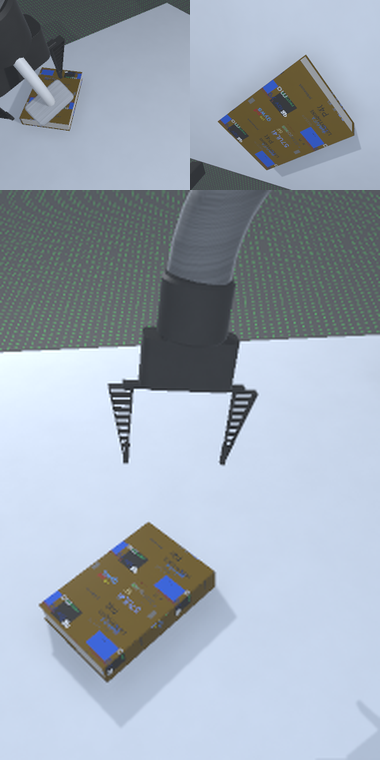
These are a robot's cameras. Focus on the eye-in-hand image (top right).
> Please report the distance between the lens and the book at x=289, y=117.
It's about 22.0 cm away.
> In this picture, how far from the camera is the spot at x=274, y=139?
The depth is 24.9 cm.
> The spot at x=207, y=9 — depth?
Looks like 23.1 cm.
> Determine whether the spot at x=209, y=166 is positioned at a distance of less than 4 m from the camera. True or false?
True.
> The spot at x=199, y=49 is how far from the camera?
Roughly 26.4 cm.
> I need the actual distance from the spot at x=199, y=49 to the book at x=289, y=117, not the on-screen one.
It's about 17.0 cm.
